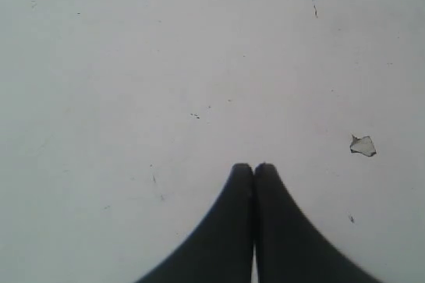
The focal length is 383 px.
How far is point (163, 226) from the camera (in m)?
0.233
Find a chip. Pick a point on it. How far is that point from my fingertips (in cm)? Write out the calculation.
Where the fingertips would meet: at (253, 191), depth: about 12.0 cm
Chip: at (362, 146), depth: about 29.2 cm
Ahead = object depth - fingertip depth = 29.2 - 12.0 = 17.2 cm
Right of the fingertips: about 8.5 cm
Down from the fingertips: about 1.1 cm
Straight-line distance = sqrt(ahead^2 + right^2 + down^2) = sqrt(17.2^2 + 8.5^2 + 1.1^2) = 19.2 cm
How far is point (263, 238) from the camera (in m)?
0.079
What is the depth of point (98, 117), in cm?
29.1
